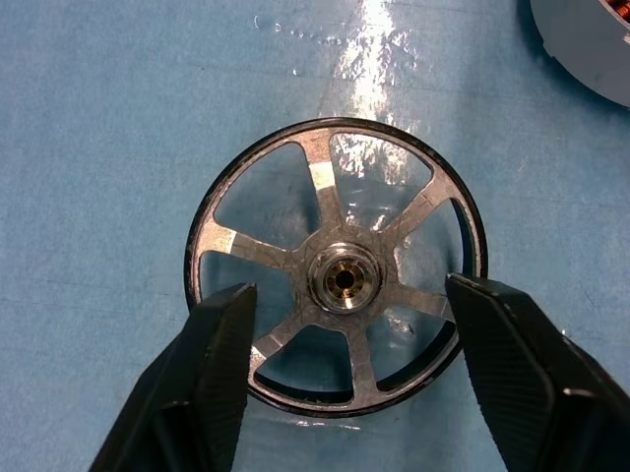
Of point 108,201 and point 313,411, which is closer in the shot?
point 313,411

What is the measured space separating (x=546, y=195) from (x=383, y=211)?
0.061 m

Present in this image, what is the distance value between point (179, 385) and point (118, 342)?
0.088m

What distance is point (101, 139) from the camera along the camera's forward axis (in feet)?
0.470

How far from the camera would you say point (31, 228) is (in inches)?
5.56

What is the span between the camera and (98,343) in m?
0.137

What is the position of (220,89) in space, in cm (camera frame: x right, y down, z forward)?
(-3.6, -5.6, 14.4)

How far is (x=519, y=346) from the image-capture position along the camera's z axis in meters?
0.070

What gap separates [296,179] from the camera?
0.137m

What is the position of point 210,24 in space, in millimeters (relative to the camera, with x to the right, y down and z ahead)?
(-41, -83, 146)

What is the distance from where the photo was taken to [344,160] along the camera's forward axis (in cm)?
13.6

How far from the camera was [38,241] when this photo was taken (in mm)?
141

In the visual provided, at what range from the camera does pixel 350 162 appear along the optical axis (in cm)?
13.6

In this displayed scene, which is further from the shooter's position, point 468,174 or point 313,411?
point 468,174

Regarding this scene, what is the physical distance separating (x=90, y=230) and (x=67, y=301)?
0.027m

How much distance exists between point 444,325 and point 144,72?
0.463ft

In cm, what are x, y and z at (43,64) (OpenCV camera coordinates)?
(-10.4, -6.7, 14.5)

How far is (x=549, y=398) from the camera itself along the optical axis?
6.3cm

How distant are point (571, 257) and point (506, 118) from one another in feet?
0.180

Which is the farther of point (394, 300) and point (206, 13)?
point (206, 13)

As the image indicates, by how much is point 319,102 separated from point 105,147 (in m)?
0.081
